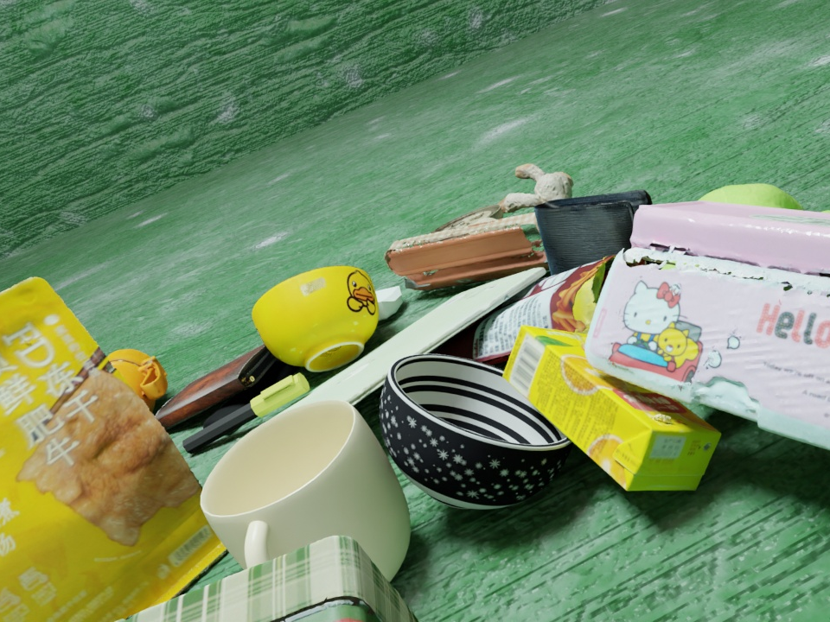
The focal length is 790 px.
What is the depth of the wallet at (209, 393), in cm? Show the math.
Edge pixels: (157, 419), (274, 356)
Physical size ~ 12.9 cm
Size in pixels = sqrt((274 - 157)**2 + (419 - 356)**2) = 133 px
Depth = focal length * physical size / size in pixels = 790 * 12.9 / 133 = 76.6 cm
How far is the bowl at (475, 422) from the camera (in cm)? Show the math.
Edge pixels: (383, 441), (570, 441)
Physical size ~ 11.5 cm
Size in pixels = 570 - 383 = 187 px
Depth = focal length * physical size / size in pixels = 790 * 11.5 / 187 = 48.6 cm
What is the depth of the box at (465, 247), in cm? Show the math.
Edge pixels: (384, 257), (535, 224)
Physical size ~ 15.5 cm
Size in pixels = sqrt((535 - 384)**2 + (257 - 224)**2) = 155 px
Depth = focal length * physical size / size in pixels = 790 * 15.5 / 155 = 79.0 cm
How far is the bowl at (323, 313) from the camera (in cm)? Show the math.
Edge pixels: (252, 319), (379, 319)
Physical size ~ 12.0 cm
Size in pixels = 379 - 252 = 127 px
Depth = focal length * physical size / size in pixels = 790 * 12.0 / 127 = 74.6 cm
